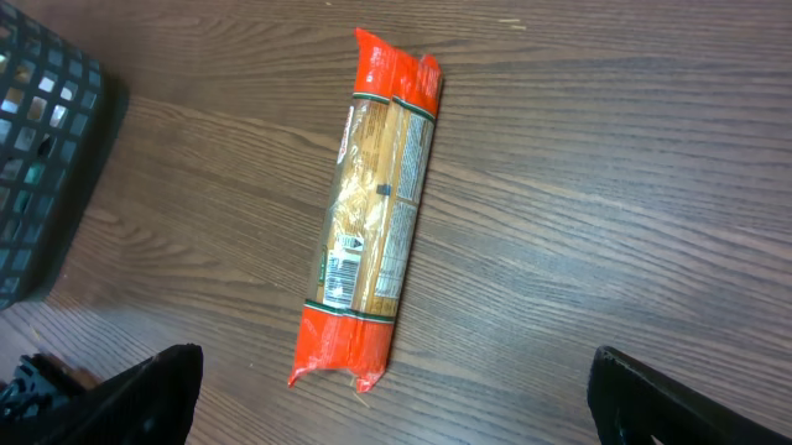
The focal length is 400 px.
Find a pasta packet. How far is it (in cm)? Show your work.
Pixel: (350, 308)
Edge pixels: (339, 369), (400, 51)
Apparent span = sqrt((400 - 339)^2 + (369 - 51)^2) = 324 px
Physical span: about 27.0 cm
Distance from the camera = focal length * physical span / apparent span = 400 * 27.0 / 324 = 33.3 cm
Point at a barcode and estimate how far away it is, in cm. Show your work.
Pixel: (342, 261)
Edge pixels: (336, 307), (345, 252)
Apparent span = sqrt((345 - 336)^2 + (307 - 252)^2) = 56 px
Physical span: about 4.4 cm
Distance from the camera = focal length * physical span / apparent span = 400 * 4.4 / 56 = 31.4 cm
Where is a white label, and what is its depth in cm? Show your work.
Pixel: (405, 210)
Edge pixels: (386, 295), (406, 204)
Apparent span = sqrt((406 - 386)^2 + (295 - 204)^2) = 93 px
Physical span: about 7.9 cm
Distance from the camera = focal length * physical span / apparent span = 400 * 7.9 / 93 = 34.0 cm
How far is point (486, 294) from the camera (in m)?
0.33
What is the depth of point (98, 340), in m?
0.49
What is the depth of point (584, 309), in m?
0.30
